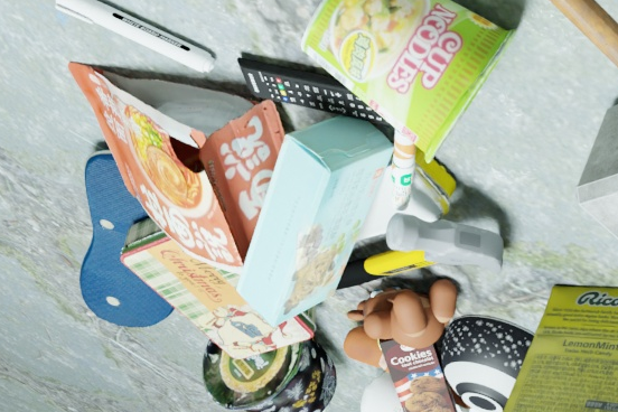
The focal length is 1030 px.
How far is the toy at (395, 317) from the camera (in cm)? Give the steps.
Edge pixels: (347, 315), (458, 287)
Actual size ≈ 11.1 cm
Size in the image = √((458 − 347)² + (315 − 287)²) = 114 px
Distance from the camera = focal length × actual size / size in the image = 1030 × 11.1 / 114 = 100.3 cm
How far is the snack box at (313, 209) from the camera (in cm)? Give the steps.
Edge pixels: (344, 116), (274, 325)
Actual size ≈ 17.4 cm
Size in the image = √((344 − 274)² + (325 − 116)²) = 220 px
Distance from the camera = focal length × actual size / size in the image = 1030 × 17.4 / 220 = 81.5 cm
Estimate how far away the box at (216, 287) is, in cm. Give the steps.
Edge pixels: (128, 231), (310, 339)
Actual size ≈ 22.2 cm
Size in the image = √((310 − 128)² + (339 − 231)²) = 212 px
Distance from the camera = focal length × actual size / size in the image = 1030 × 22.2 / 212 = 107.9 cm
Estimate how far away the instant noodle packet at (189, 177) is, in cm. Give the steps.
Edge pixels: (76, 82), (284, 127)
Actual size ≈ 18.7 cm
Size in the image = √((284 − 76)² + (127 − 82)²) = 213 px
Distance from the camera = focal length × actual size / size in the image = 1030 × 18.7 / 213 = 90.4 cm
